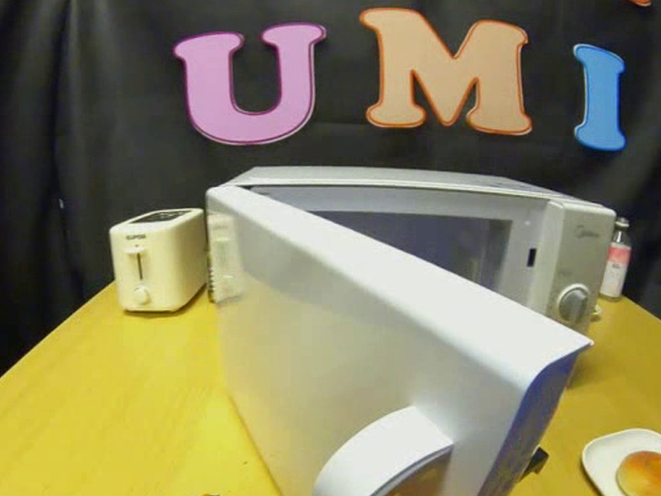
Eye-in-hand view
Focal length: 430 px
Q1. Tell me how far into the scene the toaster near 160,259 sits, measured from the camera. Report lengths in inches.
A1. 23.3 inches.

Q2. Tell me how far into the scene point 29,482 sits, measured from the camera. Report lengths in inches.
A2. 9.0 inches.

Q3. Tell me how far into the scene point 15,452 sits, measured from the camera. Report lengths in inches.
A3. 10.3 inches.

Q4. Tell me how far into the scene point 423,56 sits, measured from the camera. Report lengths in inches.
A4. 29.0 inches.

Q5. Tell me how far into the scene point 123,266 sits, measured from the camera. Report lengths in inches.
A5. 23.1 inches.

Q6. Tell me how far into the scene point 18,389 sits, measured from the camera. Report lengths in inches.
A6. 14.4 inches.

